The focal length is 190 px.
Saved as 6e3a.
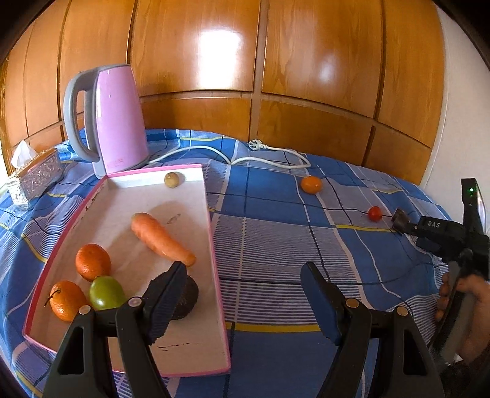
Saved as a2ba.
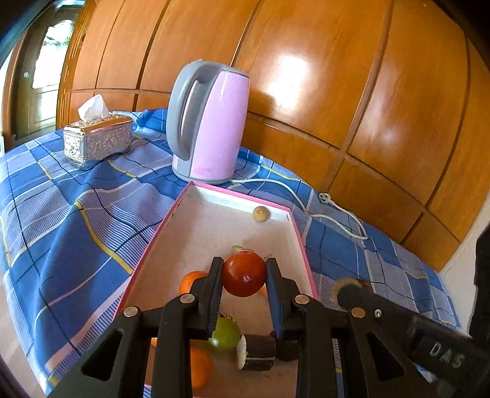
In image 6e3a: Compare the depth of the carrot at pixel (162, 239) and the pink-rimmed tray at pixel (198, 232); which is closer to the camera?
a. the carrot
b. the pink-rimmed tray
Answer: a
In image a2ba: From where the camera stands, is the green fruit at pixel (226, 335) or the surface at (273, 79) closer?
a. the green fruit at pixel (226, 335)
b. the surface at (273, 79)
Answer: a
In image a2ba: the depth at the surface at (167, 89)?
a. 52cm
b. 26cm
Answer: a
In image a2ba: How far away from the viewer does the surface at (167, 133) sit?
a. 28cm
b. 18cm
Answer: a
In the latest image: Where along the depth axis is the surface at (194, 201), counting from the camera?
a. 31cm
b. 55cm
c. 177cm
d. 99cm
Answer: a
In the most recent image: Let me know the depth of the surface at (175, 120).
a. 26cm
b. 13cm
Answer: a
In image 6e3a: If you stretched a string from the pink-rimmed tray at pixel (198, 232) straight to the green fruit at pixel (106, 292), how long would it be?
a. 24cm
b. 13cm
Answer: b
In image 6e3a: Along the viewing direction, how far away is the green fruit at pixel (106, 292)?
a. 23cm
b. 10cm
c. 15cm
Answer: b
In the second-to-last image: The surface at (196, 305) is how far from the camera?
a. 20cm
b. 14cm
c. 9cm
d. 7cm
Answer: b
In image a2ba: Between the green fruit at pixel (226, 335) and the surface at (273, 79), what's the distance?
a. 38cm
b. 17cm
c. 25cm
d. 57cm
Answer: d
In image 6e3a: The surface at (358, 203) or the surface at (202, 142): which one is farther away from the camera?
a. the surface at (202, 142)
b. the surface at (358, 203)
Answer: a
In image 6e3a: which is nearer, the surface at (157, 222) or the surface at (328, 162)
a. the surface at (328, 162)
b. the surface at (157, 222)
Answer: b
